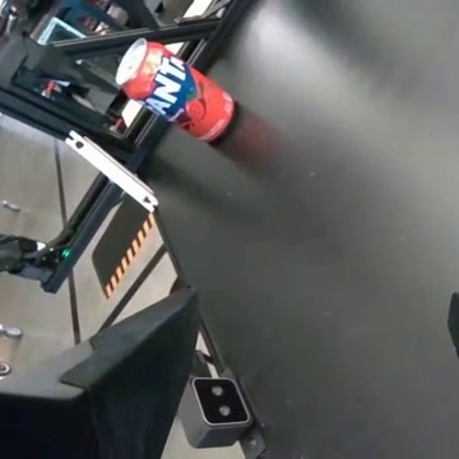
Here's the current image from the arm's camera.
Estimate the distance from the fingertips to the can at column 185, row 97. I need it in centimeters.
40.2 centimeters
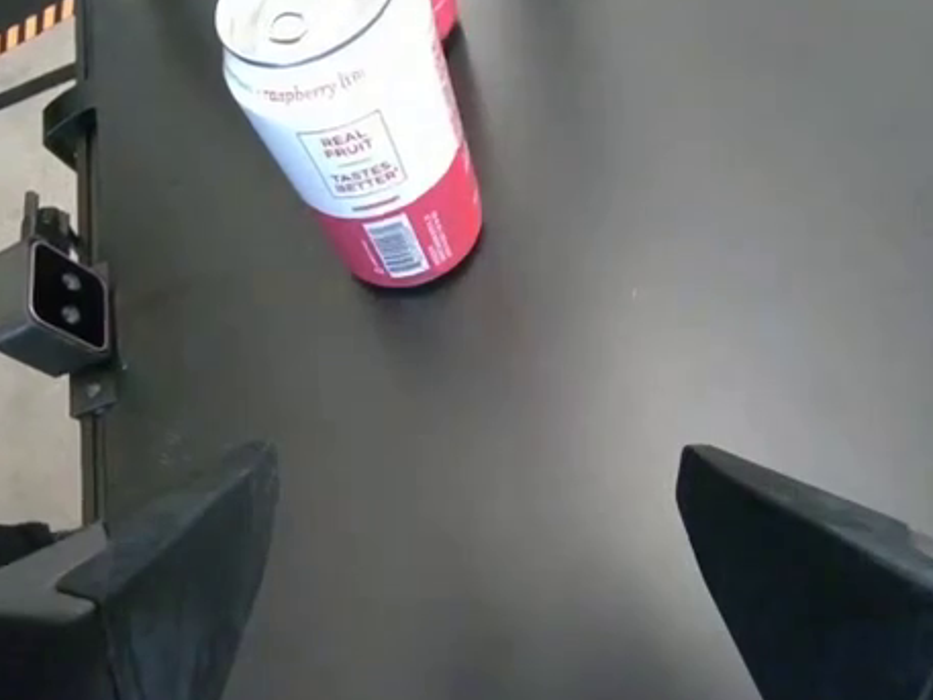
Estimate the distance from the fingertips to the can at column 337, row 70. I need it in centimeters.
12.4 centimeters
